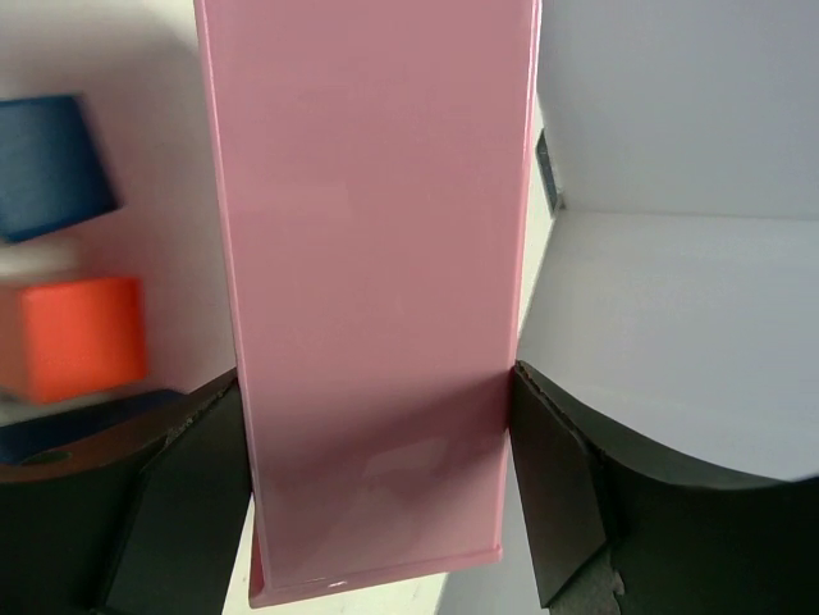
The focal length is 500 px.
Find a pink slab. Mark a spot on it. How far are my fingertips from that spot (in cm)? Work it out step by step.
Where the fingertips would meet: at (388, 371), depth ≈ 14.9 cm
Pink slab: at (371, 118), depth ≈ 10.4 cm
Ahead = object depth - fingertip depth = 10.4 - 14.9 = -4.5 cm
Right of the fingertips ≈ -0.2 cm
Down from the fingertips ≈ -5.8 cm
Distance = sqrt(ahead^2 + right^2 + down^2) = sqrt((-4.5)^2 + (-0.2)^2 + (-5.8)^2) = 7.3 cm
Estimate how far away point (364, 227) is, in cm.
11.1
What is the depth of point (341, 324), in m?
0.118
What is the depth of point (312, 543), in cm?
13.3
